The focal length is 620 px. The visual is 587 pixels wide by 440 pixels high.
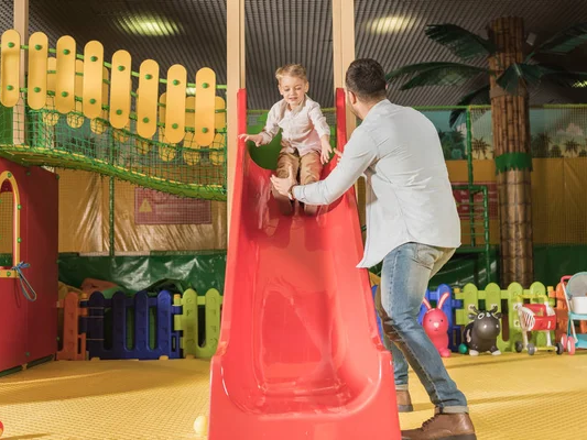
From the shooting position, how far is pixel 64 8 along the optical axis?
8.43 m

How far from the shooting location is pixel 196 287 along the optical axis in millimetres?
8205

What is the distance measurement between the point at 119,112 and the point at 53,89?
49cm

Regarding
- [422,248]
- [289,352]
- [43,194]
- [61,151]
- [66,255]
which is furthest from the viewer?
[66,255]

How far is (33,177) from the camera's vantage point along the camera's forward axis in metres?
5.31

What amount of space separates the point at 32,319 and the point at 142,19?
17.2ft

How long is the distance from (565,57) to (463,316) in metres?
6.44

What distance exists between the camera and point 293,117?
3.86 m

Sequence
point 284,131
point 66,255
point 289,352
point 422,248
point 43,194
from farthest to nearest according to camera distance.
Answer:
1. point 66,255
2. point 43,194
3. point 284,131
4. point 289,352
5. point 422,248

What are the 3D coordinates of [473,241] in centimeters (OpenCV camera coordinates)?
(234, 28, 809)

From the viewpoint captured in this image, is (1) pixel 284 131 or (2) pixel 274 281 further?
(1) pixel 284 131

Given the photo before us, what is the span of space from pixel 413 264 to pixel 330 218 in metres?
1.11

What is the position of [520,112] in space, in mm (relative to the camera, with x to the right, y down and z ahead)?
(2808, -1329, 7659)

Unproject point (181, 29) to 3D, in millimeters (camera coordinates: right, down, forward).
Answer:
(-1658, -2821, 9203)

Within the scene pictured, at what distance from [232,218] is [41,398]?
1.79 metres

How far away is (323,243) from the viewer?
3391 mm

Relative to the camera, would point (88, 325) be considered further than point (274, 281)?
Yes

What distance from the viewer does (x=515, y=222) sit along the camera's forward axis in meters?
7.48

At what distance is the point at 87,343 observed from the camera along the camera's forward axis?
585 cm

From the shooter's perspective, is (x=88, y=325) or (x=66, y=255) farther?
(x=66, y=255)

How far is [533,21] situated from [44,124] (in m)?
7.40

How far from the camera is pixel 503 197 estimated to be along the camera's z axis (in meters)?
7.70

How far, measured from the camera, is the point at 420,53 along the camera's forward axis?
10200 mm
